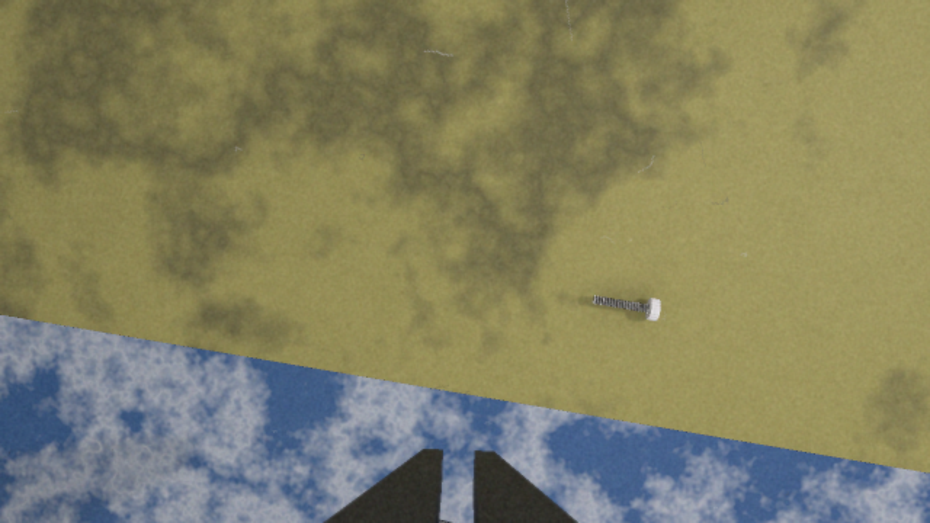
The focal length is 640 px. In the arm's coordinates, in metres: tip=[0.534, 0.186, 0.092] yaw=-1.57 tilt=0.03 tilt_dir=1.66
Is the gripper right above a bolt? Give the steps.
Bolt: pixel (647, 308)
Going straight down, the gripper lands at: (469, 367)
Offset right in the picture: about 0.057 m
Offset up in the picture: about 0.023 m
Picture right, in the arm's axes = (cos(yaw), sin(yaw)) = (cos(-1.57), sin(-1.57)) = (0.001, -1.000)
Picture up, in the arm's axes = (-sin(yaw), cos(yaw)) = (1.000, 0.001)
Move = offset right * picture right + offset up * picture up = 0.057 * (0.001, -1.000) + 0.023 * (1.000, 0.001) = (0.023, -0.057) m
Goal = tip + move = (0.534, 0.186) + (0.023, -0.057) = (0.557, 0.129) m
Distance to move = sqrt(0.023^2 + (-0.057)^2) = 0.061 m
Lined up (within 0.02 m)? 0.061 >= 0.02, so no
